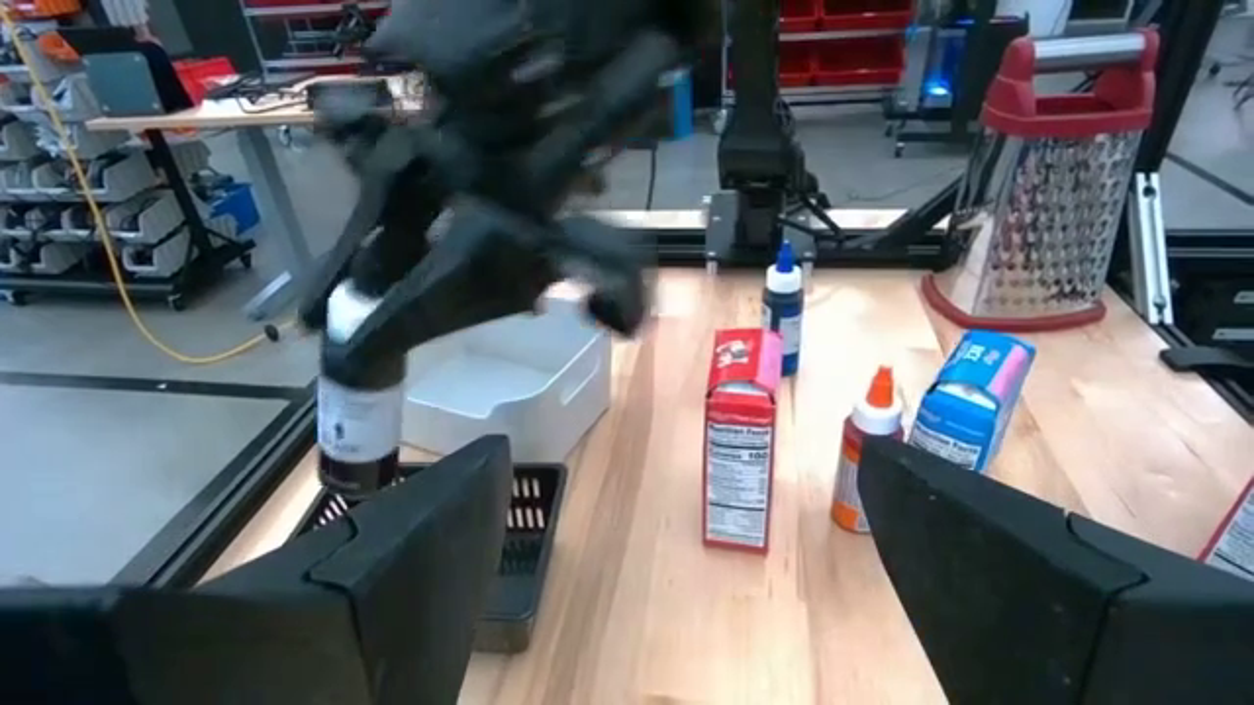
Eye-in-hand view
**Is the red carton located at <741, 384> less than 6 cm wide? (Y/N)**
Y

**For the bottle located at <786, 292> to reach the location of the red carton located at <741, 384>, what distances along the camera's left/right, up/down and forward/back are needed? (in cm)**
6.7 cm left, 6.7 cm down and 17.3 cm back

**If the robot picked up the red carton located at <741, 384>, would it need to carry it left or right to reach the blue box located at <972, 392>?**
right

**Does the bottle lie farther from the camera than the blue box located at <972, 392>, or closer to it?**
farther

